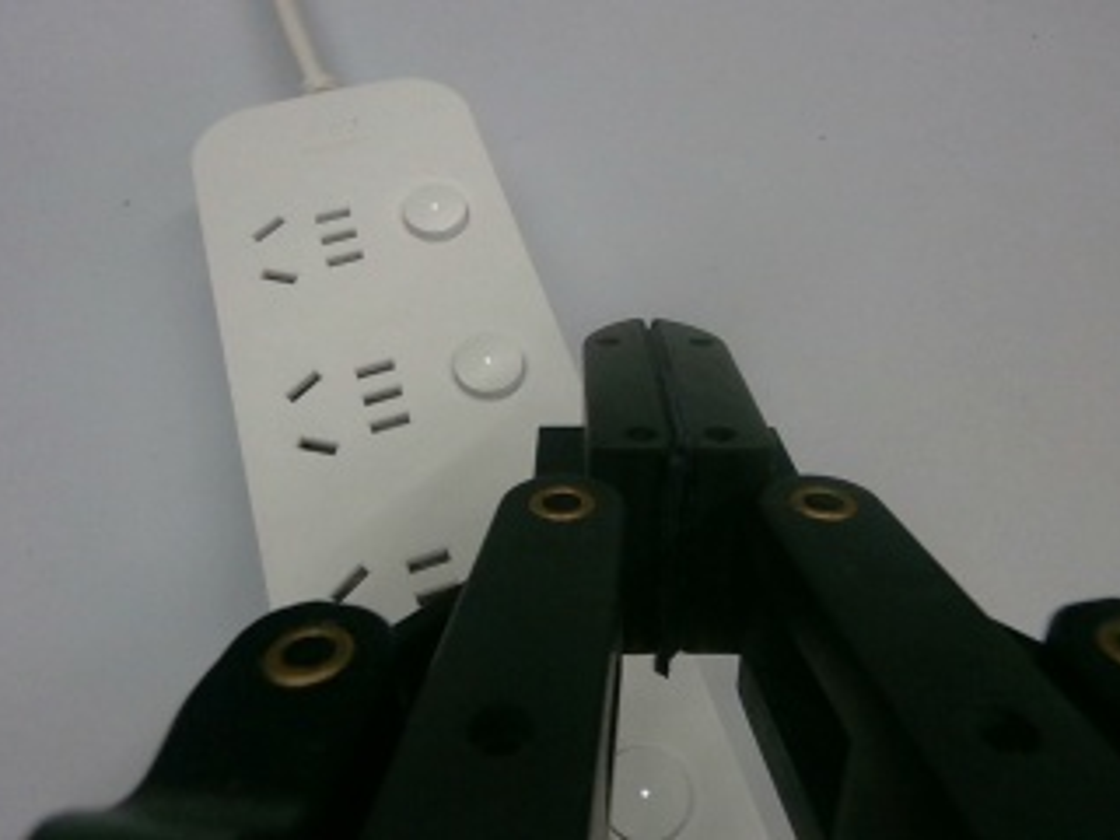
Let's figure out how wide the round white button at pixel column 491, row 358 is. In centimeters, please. 1.4 cm.
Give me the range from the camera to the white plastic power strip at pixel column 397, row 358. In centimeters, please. 15.5 cm.
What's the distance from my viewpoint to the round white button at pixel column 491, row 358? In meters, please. 0.154 m.
